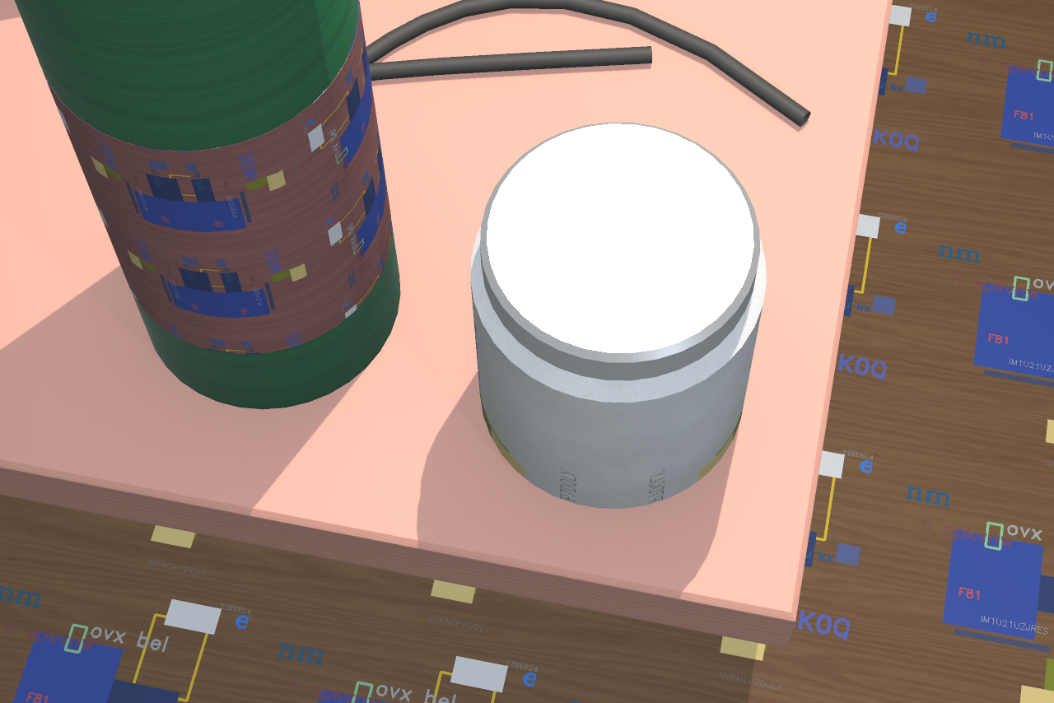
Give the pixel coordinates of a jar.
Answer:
(616, 313)

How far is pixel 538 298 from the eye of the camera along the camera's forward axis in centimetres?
54.2

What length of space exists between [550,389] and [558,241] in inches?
1.67

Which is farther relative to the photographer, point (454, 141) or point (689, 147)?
point (454, 141)

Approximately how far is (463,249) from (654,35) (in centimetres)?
11.2

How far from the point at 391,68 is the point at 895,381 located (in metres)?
0.794

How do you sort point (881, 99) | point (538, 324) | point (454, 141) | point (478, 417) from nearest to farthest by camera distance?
point (538, 324)
point (478, 417)
point (454, 141)
point (881, 99)

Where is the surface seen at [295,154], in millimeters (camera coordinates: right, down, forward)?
(-63, -53, 523)

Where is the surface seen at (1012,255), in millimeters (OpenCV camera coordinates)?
(367, -73, 1462)

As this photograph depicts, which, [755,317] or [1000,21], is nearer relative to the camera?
[755,317]

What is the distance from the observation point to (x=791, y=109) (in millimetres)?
688

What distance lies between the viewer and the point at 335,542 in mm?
633

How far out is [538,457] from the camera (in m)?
0.600

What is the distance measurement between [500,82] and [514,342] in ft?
0.576

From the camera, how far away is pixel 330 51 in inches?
19.87

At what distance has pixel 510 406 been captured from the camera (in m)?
0.584

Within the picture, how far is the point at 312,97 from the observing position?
1.672 ft

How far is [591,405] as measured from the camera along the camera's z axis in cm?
55.3
